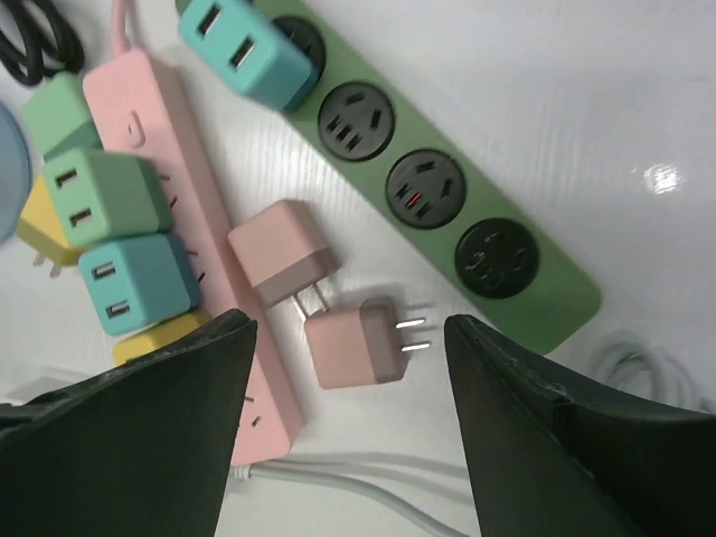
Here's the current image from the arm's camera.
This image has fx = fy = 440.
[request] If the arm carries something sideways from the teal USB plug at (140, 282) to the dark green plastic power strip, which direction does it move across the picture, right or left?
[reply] right
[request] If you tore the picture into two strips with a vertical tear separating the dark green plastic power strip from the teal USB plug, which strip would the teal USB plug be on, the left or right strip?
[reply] left
